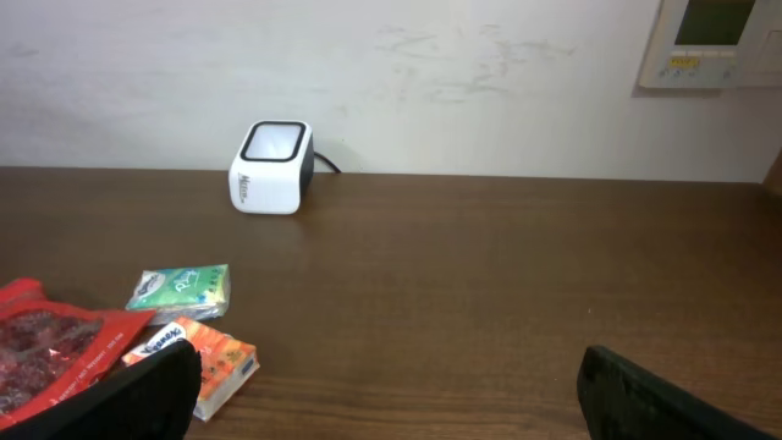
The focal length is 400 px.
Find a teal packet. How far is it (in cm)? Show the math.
Pixel: (188, 291)
Endpoints: (131, 299), (229, 291)
Apparent size = √((229 - 131)² + (299 - 291)²) = 98 px
Actual size ≈ 7.9 cm
Depth = focal length × actual size / apparent size = 400 × 7.9 / 98 = 32.2 cm
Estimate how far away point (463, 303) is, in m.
0.362
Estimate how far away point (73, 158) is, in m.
0.645
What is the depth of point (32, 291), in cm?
33.3
